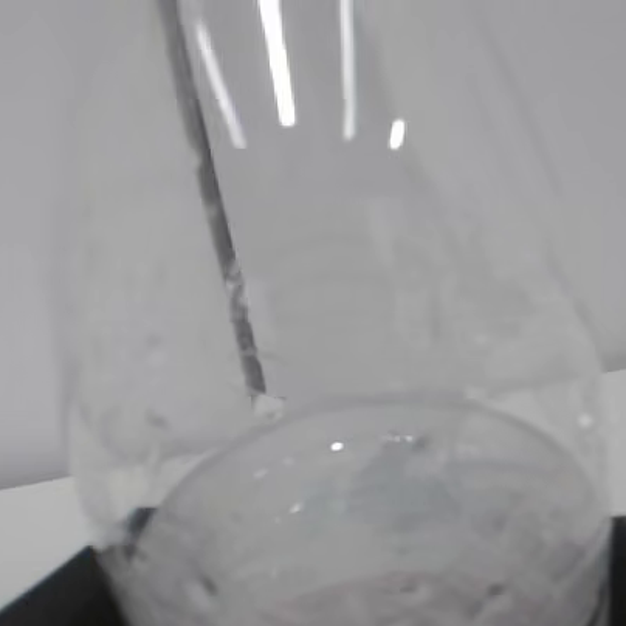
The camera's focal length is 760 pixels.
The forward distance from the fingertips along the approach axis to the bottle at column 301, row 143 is 23.1 cm.
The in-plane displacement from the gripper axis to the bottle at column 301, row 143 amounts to 3.5 cm to the left and 4.1 cm up.
